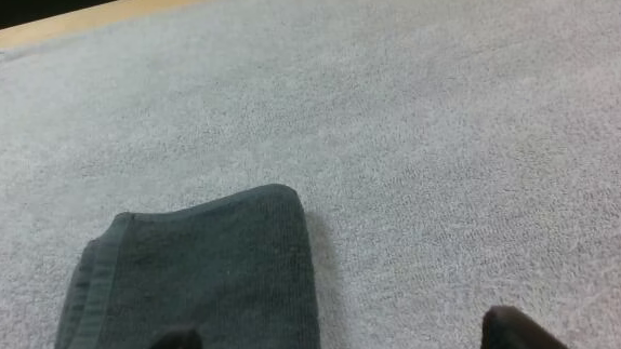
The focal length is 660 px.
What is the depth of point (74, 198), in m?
0.402
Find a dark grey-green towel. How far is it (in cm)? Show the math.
Pixel: (221, 267)
Endpoints: (59, 328), (315, 302)
Apparent span = sqrt((315 - 59)**2 + (328 - 302)**2) = 257 px
Real span ~ 12.3 cm
Distance = focal length * real span / apparent span = 660 * 12.3 / 257 = 31.6 cm
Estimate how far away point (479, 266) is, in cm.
31.0
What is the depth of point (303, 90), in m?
0.437
